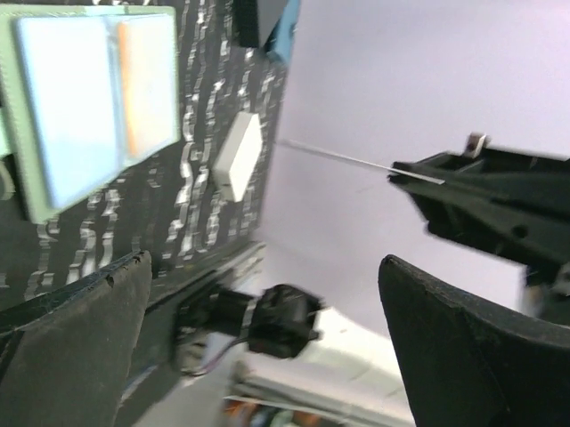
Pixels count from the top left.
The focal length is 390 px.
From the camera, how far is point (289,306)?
The depth is 0.487 meters.

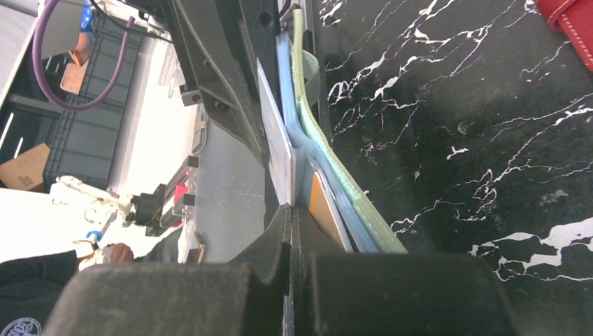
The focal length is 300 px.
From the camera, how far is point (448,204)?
The depth is 0.215 meters.

